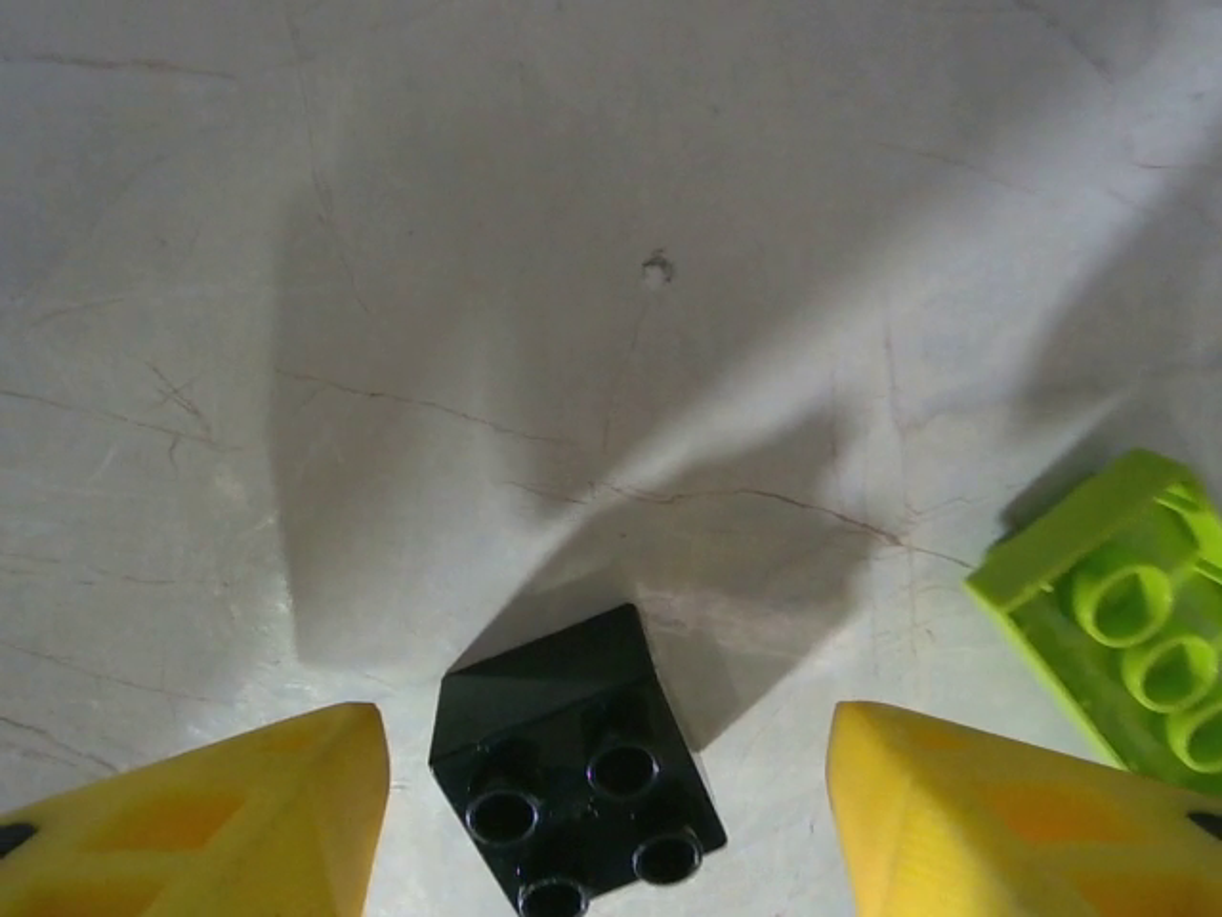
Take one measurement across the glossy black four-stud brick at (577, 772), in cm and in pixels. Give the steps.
Real size ≈ 2.9 cm
Opposite edges: (460, 819), (680, 731)
Apparent size = √((680 − 460)² + (819 − 731)²) = 237 px
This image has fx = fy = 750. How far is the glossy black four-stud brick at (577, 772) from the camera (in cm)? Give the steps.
Depth = focal length × real size / apparent size = 750 × 2.9 / 237 = 9.2 cm
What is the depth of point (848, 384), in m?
0.104
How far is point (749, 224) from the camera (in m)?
0.096
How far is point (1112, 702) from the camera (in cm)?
11.2
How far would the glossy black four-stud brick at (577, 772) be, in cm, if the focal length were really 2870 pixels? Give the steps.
Depth = focal length × real size / apparent size = 2870 × 2.9 / 237 = 35.1 cm
